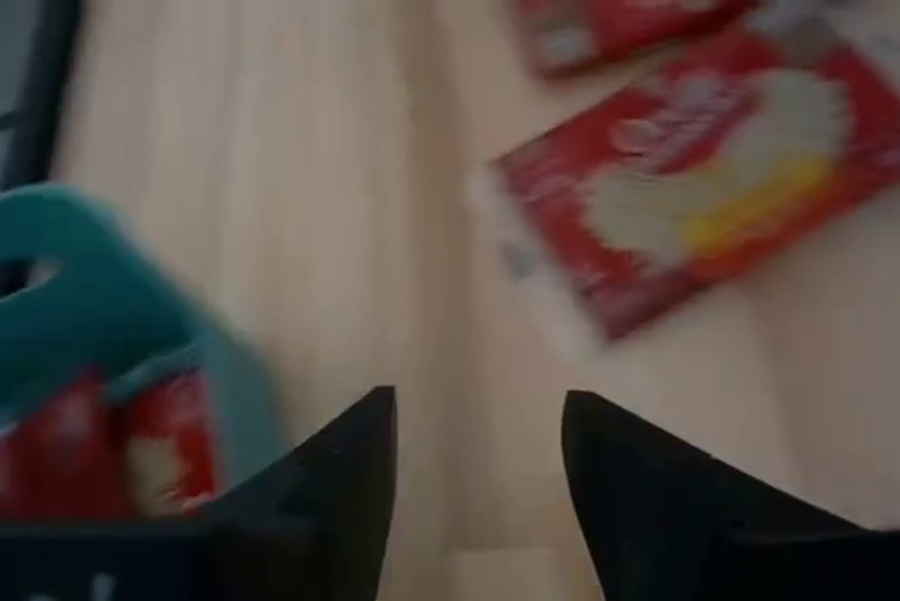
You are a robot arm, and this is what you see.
Give a pixel on any bag, and its distance along the optical axis in millimetres.

(712,175), 240 mm

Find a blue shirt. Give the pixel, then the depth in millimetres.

no blue shirt in this image

